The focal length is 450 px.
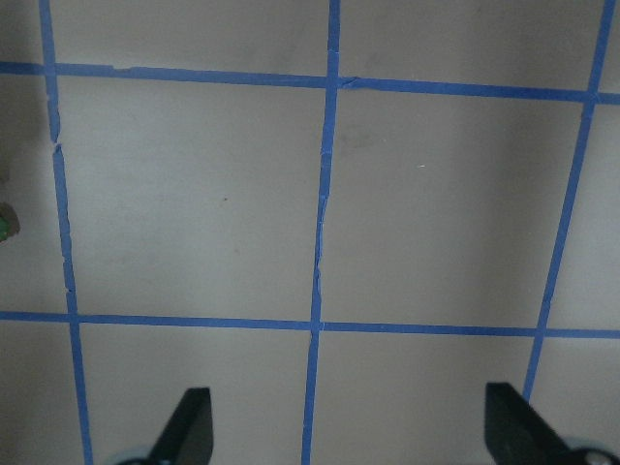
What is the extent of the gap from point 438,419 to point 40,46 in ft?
1.76

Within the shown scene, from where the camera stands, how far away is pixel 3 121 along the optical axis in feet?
1.30

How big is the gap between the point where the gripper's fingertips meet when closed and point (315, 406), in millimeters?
355

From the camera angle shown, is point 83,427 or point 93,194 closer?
point 93,194

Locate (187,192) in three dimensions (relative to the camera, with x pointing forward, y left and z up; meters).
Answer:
(0.421, 0.116, 0.039)

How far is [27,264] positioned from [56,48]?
203 mm

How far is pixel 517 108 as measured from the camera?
409mm

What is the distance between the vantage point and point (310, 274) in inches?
17.64

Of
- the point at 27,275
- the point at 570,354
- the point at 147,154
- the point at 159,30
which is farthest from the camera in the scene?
the point at 570,354

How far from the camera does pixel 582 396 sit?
0.50 m

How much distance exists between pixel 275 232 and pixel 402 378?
0.21 meters

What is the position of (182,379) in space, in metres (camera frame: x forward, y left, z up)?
(0.476, 0.136, -0.154)

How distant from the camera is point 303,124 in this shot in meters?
0.41

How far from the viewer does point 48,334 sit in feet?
1.50

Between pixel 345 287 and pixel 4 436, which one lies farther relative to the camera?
pixel 4 436

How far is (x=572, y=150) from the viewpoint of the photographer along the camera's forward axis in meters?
0.42

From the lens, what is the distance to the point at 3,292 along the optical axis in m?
0.44

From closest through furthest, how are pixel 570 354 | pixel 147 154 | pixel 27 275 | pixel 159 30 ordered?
pixel 159 30 → pixel 147 154 → pixel 27 275 → pixel 570 354

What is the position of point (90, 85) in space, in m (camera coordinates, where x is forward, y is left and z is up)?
(0.391, 0.192, 0.129)

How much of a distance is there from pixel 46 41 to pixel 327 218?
0.29 metres

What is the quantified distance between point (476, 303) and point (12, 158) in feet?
1.53

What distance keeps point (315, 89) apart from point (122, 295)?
273 mm

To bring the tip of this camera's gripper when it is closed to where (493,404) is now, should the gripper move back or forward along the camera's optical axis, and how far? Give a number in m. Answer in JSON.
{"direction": "back", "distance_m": 0.022}

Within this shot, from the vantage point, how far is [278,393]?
485 mm

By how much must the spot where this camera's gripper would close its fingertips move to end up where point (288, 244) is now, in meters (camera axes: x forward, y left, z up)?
(0.278, 0.035, 0.047)

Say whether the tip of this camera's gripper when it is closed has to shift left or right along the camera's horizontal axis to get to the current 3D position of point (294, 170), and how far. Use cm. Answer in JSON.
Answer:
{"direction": "left", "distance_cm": 2.8}

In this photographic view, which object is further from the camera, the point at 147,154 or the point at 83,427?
the point at 83,427
